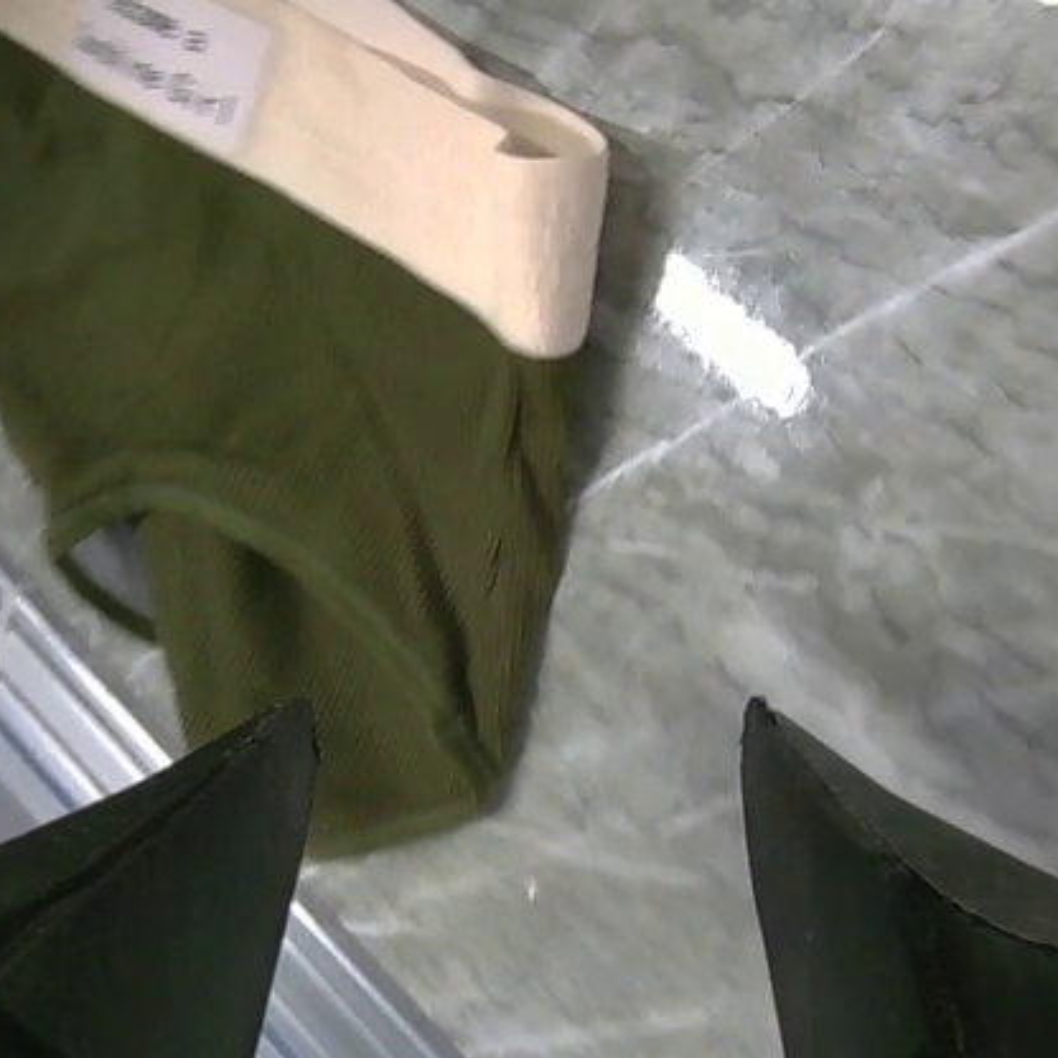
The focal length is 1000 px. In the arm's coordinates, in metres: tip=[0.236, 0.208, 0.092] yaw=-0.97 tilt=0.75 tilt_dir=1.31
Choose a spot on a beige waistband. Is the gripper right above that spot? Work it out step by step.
Beige waistband: at (331, 100)
Where the gripper would land: (726, 592)
Gap right in the picture: about -0.092 m
Gap up in the picture: about 0.099 m
Picture right, in the arm's axes = (cos(yaw), sin(yaw)) = (cos(-0.97), sin(-0.97)) = (0.565, -0.825)
Picture up, in the arm's axes = (-sin(yaw), cos(yaw)) = (0.825, 0.565)
Move = gap right * picture right + gap up * picture up = -0.092 * (0.565, -0.825) + 0.099 * (0.825, 0.565) = (0.030, 0.132) m
New position = tip + move = (0.236, 0.208) + (0.030, 0.132) = (0.266, 0.340) m
Length of the move = sqrt(0.030^2 + 0.132^2) = 0.135 m
Lined up (within 0.02 m)? 0.135 >= 0.02, so no
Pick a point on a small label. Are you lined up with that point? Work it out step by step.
Small label: at (179, 62)
Where the gripper would land: (726, 592)
Gap right in the picture: about -0.137 m
Gap up in the picture: about 0.111 m
Picture right, in the arm's axes = (cos(yaw), sin(yaw)) = (cos(-0.97), sin(-0.97)) = (0.565, -0.825)
Picture up, in the arm's axes = (-sin(yaw), cos(yaw)) = (0.825, 0.565)
Move = gap right * picture right + gap up * picture up = -0.137 * (0.565, -0.825) + 0.111 * (0.825, 0.565) = (0.014, 0.176) m
New position = tip + move = (0.236, 0.208) + (0.014, 0.176) = (0.250, 0.384) m
Length of the move = sqrt(0.014^2 + 0.176^2) = 0.177 m
Lined up (within 0.02 m)? 0.177 >= 0.02, so no
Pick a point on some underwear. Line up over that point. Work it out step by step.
Underwear: at (260, 281)
Where the gripper would land: (726, 592)
Gap right in the picture: about -0.120 m
Gap up in the picture: about 0.062 m
Picture right, in the arm's axes = (cos(yaw), sin(yaw)) = (cos(-0.97), sin(-0.97)) = (0.565, -0.825)
Picture up, in the arm's axes = (-sin(yaw), cos(yaw)) = (0.825, 0.565)
Move = gap right * picture right + gap up * picture up = -0.120 * (0.565, -0.825) + 0.062 * (0.825, 0.565) = (-0.017, 0.134) m
New position = tip + move = (0.236, 0.208) + (-0.017, 0.134) = (0.219, 0.342) m
Length of the move = sqrt((-0.017)^2 + 0.134^2) = 0.135 m
Lined up before moving (within 0.02 m)? 0.135 >= 0.02, so no
